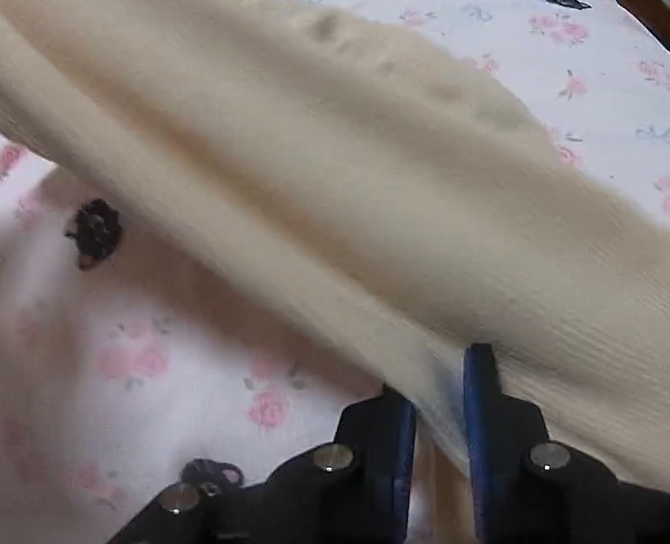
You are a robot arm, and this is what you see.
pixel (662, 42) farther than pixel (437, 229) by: 36.1in
